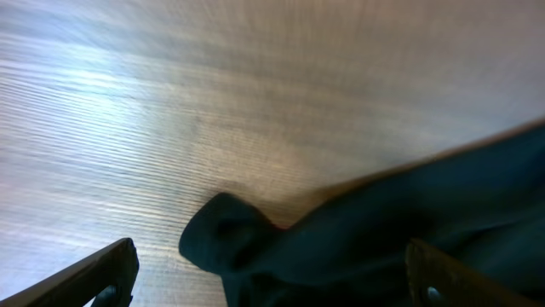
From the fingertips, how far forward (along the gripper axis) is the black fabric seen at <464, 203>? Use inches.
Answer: That'd be 4.2 in.
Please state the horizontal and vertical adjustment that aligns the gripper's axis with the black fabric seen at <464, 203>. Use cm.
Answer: Move 15.2 cm right and 5.8 cm down.
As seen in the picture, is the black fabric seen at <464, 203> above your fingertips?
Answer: Yes.
